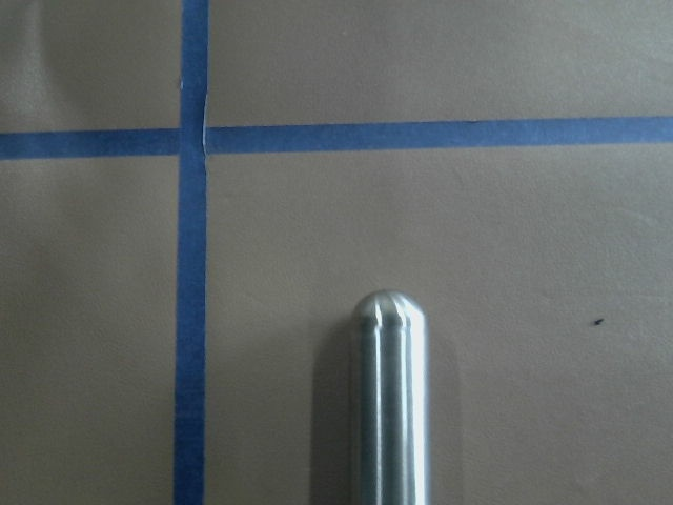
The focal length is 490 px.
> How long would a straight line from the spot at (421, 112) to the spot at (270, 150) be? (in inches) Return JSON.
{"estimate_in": 2.2}
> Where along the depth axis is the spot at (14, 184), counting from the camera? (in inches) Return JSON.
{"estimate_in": 6.6}
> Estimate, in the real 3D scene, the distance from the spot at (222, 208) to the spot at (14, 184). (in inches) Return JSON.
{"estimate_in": 2.9}
